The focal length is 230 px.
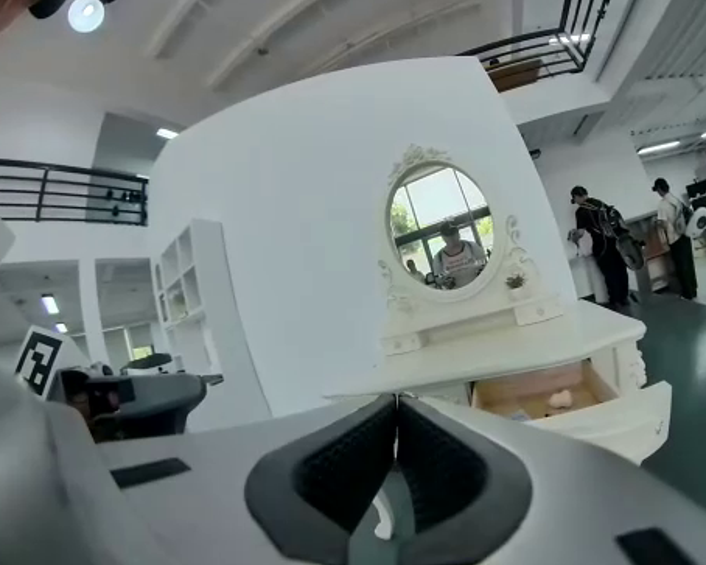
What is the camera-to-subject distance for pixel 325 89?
3.963ft

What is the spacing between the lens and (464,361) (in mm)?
601

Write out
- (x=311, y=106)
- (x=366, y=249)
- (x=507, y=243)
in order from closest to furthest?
(x=507, y=243) < (x=366, y=249) < (x=311, y=106)

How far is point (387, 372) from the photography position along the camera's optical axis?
0.74m

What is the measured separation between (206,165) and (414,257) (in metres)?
2.03

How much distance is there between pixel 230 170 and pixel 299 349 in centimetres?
141.9

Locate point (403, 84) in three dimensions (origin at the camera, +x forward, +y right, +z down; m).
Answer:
(0.957, 0.214, -1.011)

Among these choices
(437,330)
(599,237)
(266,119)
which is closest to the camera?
(437,330)

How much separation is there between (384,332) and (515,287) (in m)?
0.60

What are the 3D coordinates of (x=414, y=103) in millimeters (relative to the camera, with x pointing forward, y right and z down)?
(928, 261, -864)

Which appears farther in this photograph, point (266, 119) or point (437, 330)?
point (266, 119)

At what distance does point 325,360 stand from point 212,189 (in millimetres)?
1643

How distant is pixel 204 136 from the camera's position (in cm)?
192.5

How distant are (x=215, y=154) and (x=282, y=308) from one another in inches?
59.07

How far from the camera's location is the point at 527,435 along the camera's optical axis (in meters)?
0.06

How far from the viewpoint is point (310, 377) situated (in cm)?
135.1

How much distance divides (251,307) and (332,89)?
1.47m

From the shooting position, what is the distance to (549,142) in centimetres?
245.4

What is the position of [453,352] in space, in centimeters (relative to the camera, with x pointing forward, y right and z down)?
(71.7, 32.9, 23.9)

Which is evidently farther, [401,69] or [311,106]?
[311,106]

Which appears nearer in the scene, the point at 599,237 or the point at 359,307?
the point at 359,307

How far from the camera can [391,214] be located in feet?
3.38

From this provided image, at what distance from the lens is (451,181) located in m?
0.90
